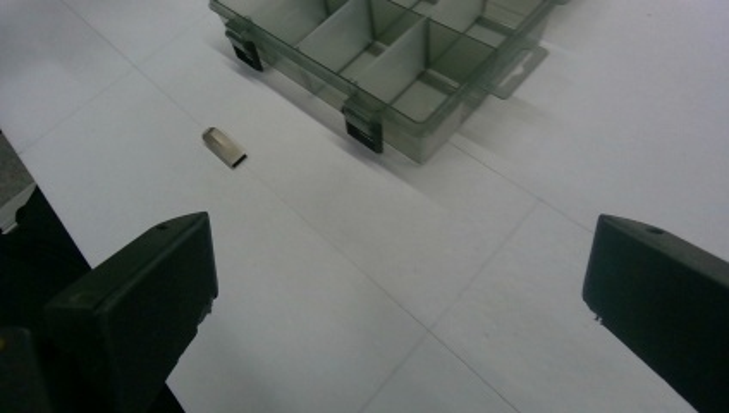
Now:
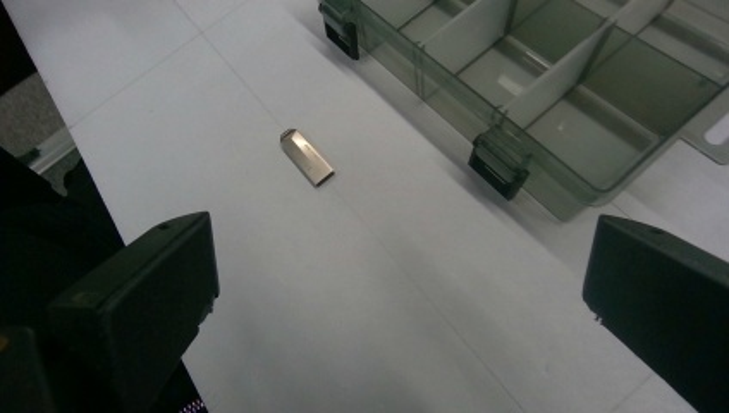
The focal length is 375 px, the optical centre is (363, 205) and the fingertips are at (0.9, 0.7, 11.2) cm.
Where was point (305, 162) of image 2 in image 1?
[223, 150]
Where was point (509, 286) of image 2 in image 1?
[385, 217]
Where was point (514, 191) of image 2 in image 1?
[380, 146]
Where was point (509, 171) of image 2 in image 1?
[366, 125]
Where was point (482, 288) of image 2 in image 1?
[365, 222]
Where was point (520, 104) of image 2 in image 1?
[368, 77]
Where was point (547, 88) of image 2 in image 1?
[390, 66]
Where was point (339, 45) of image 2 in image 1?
[247, 62]
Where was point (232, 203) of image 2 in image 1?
[164, 193]
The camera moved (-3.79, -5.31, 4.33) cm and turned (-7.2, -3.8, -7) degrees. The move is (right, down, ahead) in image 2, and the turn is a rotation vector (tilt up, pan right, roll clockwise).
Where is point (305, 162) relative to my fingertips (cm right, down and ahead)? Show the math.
Match in image 1: (223, 150)
Lens distortion: small
Without the rotation = (223, 150) rotated by (7.2, 3.8, 7) degrees = (258, 87)
Parallax in y = 87 − 162 = -75 px
Pixels from centre = 87 − 205 = -118 px
Depth = (focal length × move down − pixels from centre × move ahead) ÷ parallax = (375 × (-5.31) − (-118) × 4.33) ÷ (-75) = (-1991.25 − (-510.94)) ÷ (-75) = -1480.31 ÷ (-75) = 19.7 cm
Right of the camera = (x − centre x) × depth ÷ focal length = (305 − 363) × 19.7 ÷ 375 = -3.0 cm
Down from the camera = (y − centre y) × depth ÷ focal length = (162 − 205) × 19.7 ÷ 375 = -2.3 cm
Offset = (right, down, depth) − fingertips = (-3.0, -2.3, 19.7) − (0.9, 0.7, 11.2) = (-3.9, -3.0, 8.5) cm
Between the fingers? no
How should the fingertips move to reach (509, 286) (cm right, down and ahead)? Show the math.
Match in image 1: (385, 217)
Lens distortion: small
Without the rotation = (385, 217) rotated by (7.2, 3.8, 7) degrees = (411, 174)
Parallax in y = 174 − 286 = -112 px
Pixels from centre = 174 − 205 = -31 px
Depth = (focal length × move down − pixels from centre × move ahead) ÷ parallax = (375 × (-5.31) − (-31) × 4.33) ÷ (-112) = (-1991.25 − (-134.23)) ÷ (-112) = -1857.02 ÷ (-112) = 16.6 cm
Right of the camera = (x − centre x) × depth ÷ focal length = (509 − 363) × 16.6 ÷ 375 = 6.5 cm
Down from the camera = (y − centre y) × depth ÷ focal length = (286 − 205) × 16.6 ÷ 375 = 3.6 cm
Offset = (right, down, depth) − fingertips = (6.5, 3.6, 16.6) − (0.9, 0.7, 11.2) = (5.6, 2.9, 5.4) cm
Between the fingers? no
